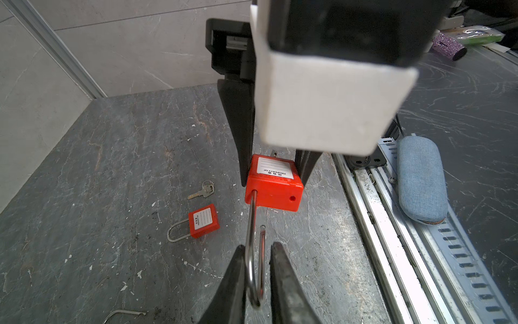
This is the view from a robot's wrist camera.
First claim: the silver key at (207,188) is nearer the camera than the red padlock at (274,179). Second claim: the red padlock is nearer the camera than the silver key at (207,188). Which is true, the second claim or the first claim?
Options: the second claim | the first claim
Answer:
the second claim
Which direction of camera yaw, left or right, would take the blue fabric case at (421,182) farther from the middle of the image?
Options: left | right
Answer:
left
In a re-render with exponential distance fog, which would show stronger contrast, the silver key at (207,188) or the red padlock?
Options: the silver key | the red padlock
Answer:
the red padlock
